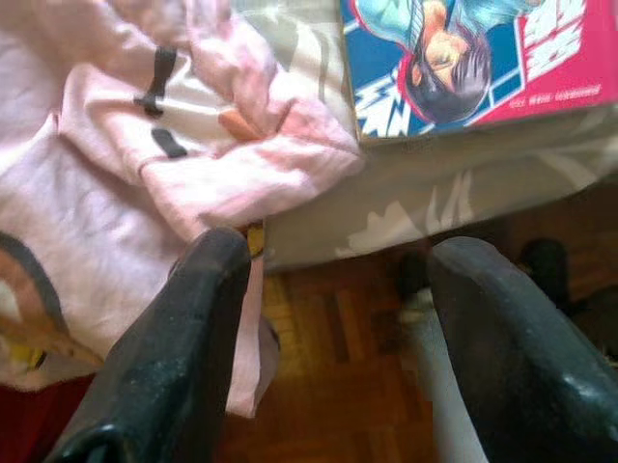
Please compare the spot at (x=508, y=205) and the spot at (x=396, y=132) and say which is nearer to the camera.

The spot at (x=396, y=132) is closest.

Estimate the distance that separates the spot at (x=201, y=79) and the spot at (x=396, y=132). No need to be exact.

Straight line: 11 cm.

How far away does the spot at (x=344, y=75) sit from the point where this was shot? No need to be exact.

It's 22 cm away.

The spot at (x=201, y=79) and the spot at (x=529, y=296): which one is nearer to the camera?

Looks like the spot at (x=529, y=296).

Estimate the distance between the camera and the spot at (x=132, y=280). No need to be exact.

That's 22 cm.

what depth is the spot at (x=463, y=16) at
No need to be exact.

Maybe 21 cm.

